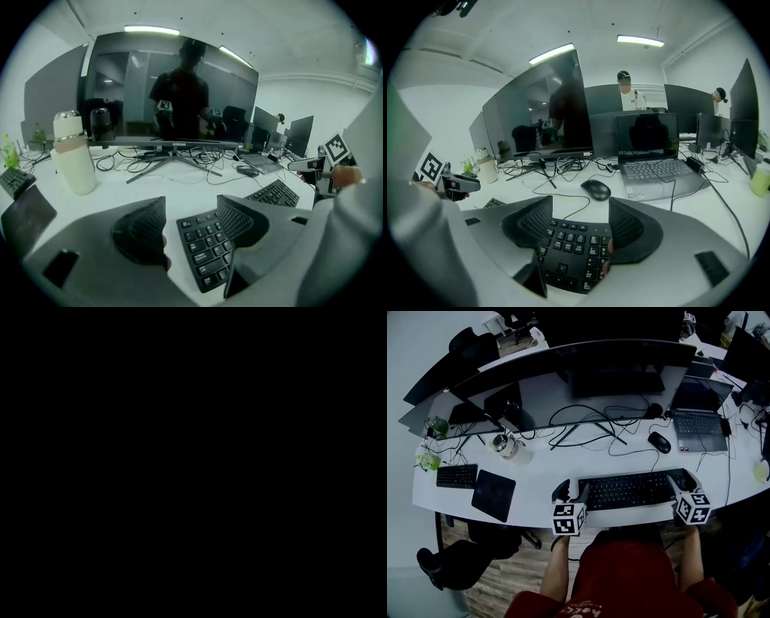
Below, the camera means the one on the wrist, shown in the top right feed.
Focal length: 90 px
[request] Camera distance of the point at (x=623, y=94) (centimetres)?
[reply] 99.2
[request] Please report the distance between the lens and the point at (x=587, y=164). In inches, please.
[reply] 18.1
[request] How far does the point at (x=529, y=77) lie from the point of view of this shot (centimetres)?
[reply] 24.8
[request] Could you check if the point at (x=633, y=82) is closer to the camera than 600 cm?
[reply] Yes.
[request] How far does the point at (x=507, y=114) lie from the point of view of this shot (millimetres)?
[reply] 327
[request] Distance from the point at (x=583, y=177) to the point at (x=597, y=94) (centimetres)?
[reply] 54.2
